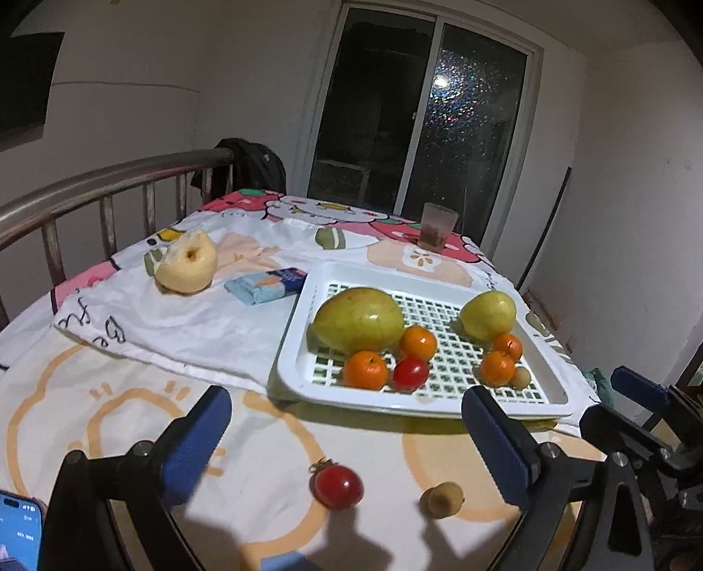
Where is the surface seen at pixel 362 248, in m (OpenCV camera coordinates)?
(0.022, -0.071, 0.541)

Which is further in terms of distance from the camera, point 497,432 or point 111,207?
point 111,207

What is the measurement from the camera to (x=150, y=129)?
52.86 inches

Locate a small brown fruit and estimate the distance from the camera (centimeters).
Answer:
[440,499], 14.6 centimeters

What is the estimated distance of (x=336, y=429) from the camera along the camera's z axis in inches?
8.20

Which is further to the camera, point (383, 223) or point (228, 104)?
point (228, 104)

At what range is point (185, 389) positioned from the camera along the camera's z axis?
0.201m

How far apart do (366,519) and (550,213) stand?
237.5 centimetres

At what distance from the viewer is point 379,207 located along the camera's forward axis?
2.195 metres

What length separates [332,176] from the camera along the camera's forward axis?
214.2 centimetres

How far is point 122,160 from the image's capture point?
47.45 inches

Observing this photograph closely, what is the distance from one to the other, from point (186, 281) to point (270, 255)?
16.0 centimetres

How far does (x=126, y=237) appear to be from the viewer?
143.3 centimetres

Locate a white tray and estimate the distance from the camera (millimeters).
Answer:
[299, 353], 232 millimeters

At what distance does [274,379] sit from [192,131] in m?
2.390

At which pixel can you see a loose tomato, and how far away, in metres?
(338,486), 0.143 metres

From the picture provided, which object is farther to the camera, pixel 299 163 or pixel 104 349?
pixel 299 163

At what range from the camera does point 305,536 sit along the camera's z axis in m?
0.124

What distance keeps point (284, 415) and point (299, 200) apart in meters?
0.776

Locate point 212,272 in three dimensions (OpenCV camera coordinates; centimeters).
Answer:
(-17.5, -1.8, 33.4)
